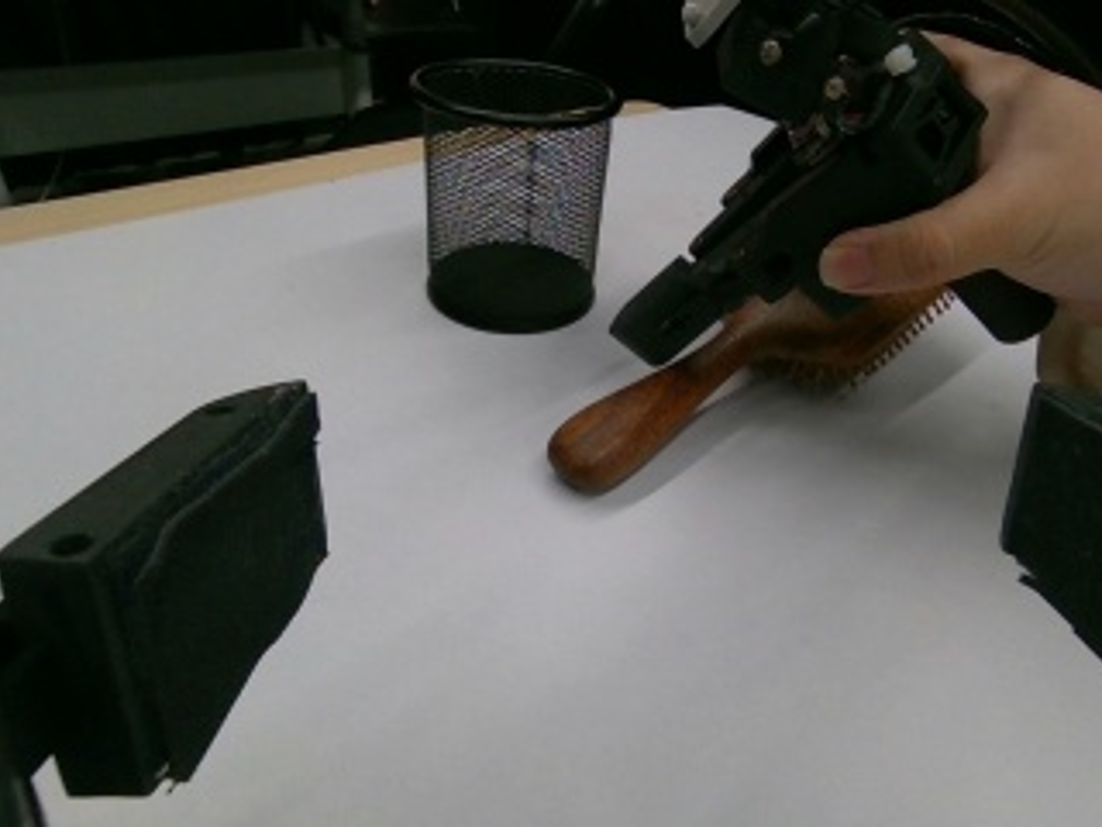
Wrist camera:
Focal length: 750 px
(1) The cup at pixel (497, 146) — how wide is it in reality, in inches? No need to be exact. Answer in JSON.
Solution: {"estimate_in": 3}
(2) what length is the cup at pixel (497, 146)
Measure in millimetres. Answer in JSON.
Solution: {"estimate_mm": 128}
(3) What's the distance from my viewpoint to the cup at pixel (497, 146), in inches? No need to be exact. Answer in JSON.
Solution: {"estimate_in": 12}
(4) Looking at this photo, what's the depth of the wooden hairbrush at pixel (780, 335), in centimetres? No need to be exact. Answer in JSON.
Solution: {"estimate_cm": 31}
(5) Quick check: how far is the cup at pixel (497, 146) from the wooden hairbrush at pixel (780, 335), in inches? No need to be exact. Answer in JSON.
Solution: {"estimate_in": 5}
